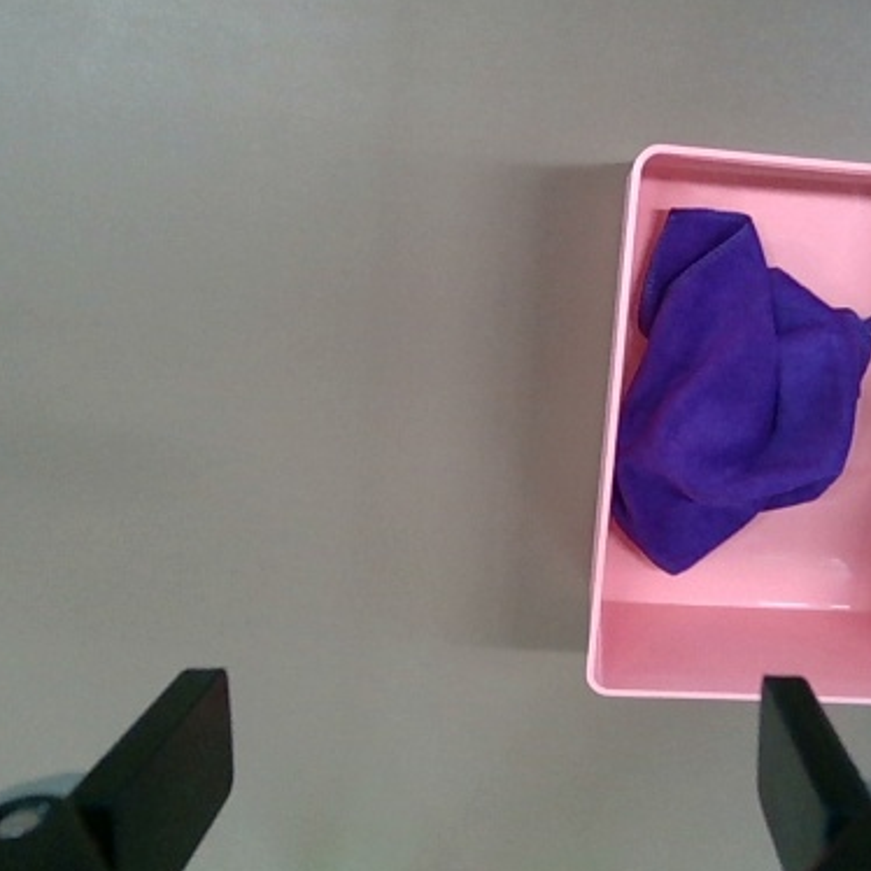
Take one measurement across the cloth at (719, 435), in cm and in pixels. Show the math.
Physical size ≈ 21.1 cm
Edges: (669, 570), (781, 272)
Size in the image = √((781 − 669)² + (570 − 272)²) = 318 px
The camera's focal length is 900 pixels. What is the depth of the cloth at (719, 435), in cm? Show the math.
Distance = focal length × physical size ÷ size in the image = 900 × 21.1 ÷ 318 = 59.7 cm
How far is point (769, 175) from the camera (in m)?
0.57
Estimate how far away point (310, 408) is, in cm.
59.2
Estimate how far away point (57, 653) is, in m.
0.62
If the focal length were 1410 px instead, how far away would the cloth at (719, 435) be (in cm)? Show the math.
Distance = focal length × physical size ÷ size in the image = 1410 × 21.1 ÷ 318 = 93.6 cm
